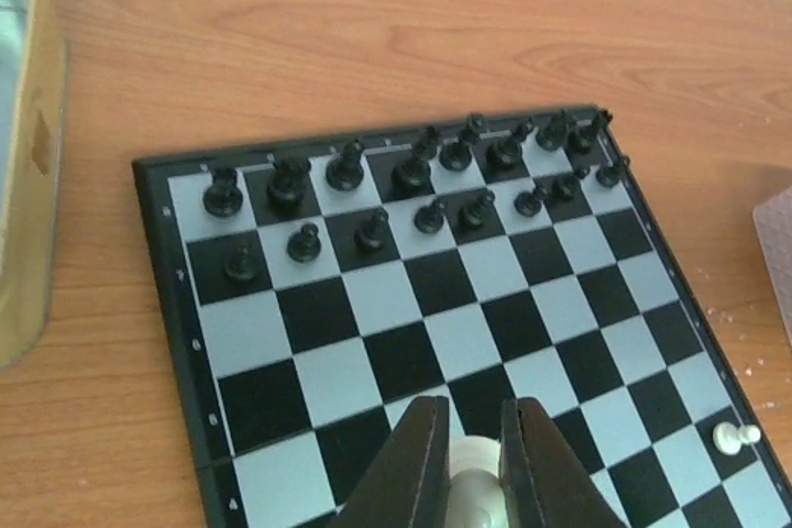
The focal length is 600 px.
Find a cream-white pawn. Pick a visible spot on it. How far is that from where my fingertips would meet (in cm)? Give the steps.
Where the fingertips would meet: pixel (476, 437), depth ≈ 9.5 cm
Cream-white pawn: pixel (732, 437), depth ≈ 31.0 cm
Forward = object depth - fingertip depth = 31.0 - 9.5 = 21.5 cm
Right of the fingertips ≈ 13.7 cm
Down from the fingertips ≈ 8.0 cm
Distance = sqrt(forward^2 + right^2 + down^2) = sqrt(21.5^2 + 13.7^2 + 8.0^2) = 26.7 cm
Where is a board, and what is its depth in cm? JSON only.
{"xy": [562, 305], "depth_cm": 31.9}
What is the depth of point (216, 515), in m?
0.221
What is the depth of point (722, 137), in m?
0.463
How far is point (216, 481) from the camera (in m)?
0.227
